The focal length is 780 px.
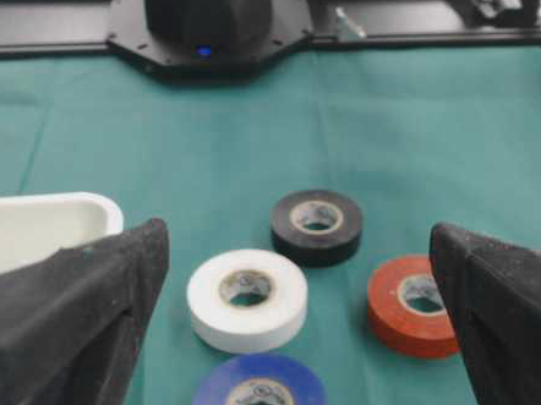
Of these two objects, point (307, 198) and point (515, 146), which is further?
point (515, 146)

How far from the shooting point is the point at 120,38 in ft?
2.530

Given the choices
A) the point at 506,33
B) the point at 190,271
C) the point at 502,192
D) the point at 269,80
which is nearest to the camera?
the point at 190,271

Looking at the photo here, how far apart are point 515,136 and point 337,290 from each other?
25.2 centimetres

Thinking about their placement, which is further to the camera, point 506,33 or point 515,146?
point 506,33

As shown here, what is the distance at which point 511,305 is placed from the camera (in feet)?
0.374

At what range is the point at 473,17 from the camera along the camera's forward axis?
86.2 centimetres

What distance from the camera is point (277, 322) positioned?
18.79 inches

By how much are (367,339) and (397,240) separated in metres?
0.102

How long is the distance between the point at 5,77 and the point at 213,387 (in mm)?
436

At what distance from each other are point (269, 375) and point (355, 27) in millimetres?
457

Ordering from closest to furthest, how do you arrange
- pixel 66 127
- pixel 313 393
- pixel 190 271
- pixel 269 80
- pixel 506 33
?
pixel 313 393 → pixel 190 271 → pixel 66 127 → pixel 269 80 → pixel 506 33

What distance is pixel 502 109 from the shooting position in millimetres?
708

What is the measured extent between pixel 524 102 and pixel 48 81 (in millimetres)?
447

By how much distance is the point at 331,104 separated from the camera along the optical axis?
711 millimetres

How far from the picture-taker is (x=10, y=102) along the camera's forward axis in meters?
0.713

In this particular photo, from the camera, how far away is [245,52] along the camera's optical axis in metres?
0.751

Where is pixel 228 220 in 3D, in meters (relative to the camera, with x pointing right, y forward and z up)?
(-0.031, 0.584, -0.014)

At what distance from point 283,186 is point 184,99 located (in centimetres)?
15.7

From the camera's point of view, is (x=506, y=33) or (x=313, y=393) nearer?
(x=313, y=393)

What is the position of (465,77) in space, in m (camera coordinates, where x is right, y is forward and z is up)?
(0.190, 0.754, 0.122)

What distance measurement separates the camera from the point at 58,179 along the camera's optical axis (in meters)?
0.623

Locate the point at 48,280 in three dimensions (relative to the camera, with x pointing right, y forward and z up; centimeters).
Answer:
(-3.2, 11.3, -1.1)
